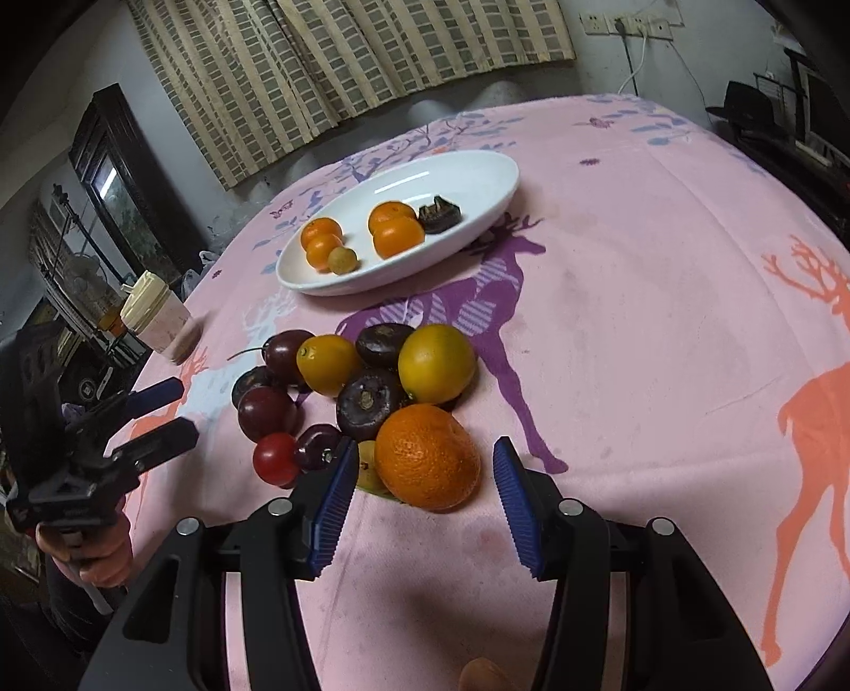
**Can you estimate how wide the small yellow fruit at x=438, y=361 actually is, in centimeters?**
Just about 3.8 centimetres.

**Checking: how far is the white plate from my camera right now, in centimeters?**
About 30.4 centimetres from the camera.

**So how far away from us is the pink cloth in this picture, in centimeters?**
13.6 centimetres, roughly.

